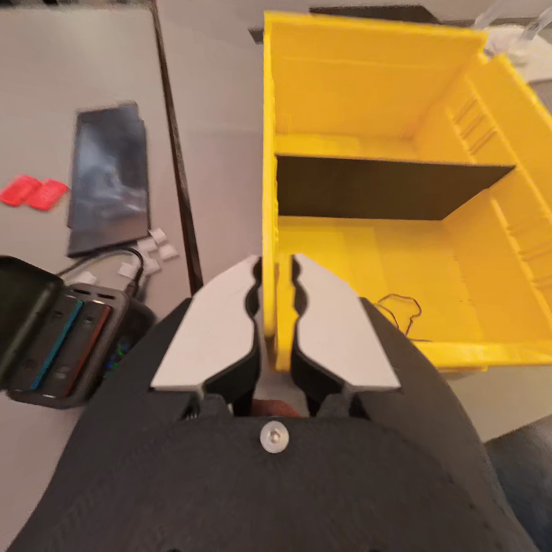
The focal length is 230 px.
[request] Could you check which is nearer to the camera, the point at (18, 54) or the point at (455, 242)?
[reply] The point at (455, 242).
[request] Taking the point at (446, 415) as the reference, how far behind it is the point at (6, 534) in depth?
[reply] 90 millimetres.
[request] How far away does the point at (152, 336) sit from the point where this was shot?
[reply] 77 millimetres.
[request] What's the range from the camera to the point at (260, 331)?
[reply] 196 millimetres.
[request] For this image, is the point at (148, 535) less than 62 millimetres away from the camera? Reply YES or NO.
[reply] YES.
[request] Judging from the image, how far is the point at (152, 336) from the point at (260, 331)?
[reply] 125 millimetres.
